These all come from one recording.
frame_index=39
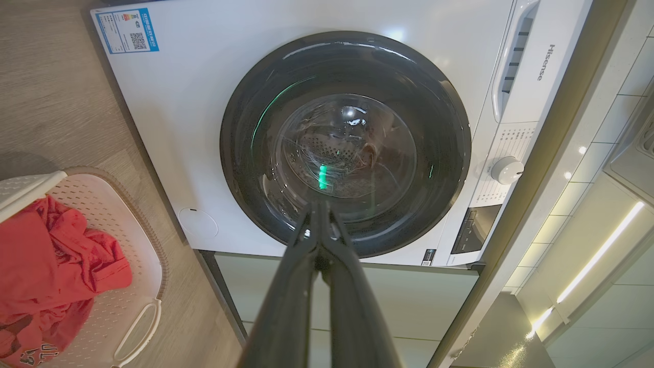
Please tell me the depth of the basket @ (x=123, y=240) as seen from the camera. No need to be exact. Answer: 436 millimeters
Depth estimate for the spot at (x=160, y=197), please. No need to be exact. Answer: 648 millimeters
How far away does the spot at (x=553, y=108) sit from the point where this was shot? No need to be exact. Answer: 420 millimeters
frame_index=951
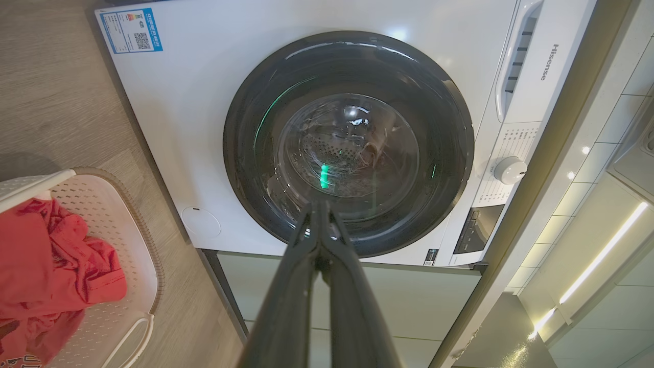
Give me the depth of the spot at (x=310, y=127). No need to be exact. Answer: 501 millimeters
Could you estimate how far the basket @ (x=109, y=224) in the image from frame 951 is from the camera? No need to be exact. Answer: 406 millimeters
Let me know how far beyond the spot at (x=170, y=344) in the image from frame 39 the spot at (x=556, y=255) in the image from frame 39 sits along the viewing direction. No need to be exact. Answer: 284 millimeters
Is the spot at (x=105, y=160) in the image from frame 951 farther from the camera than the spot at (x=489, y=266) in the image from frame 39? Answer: Nope
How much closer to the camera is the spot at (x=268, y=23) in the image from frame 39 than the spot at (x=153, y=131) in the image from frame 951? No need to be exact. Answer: 148 millimeters
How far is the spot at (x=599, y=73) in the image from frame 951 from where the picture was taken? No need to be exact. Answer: 347 millimeters
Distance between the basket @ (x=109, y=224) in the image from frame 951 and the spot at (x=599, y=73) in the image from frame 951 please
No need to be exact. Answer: 803 millimeters
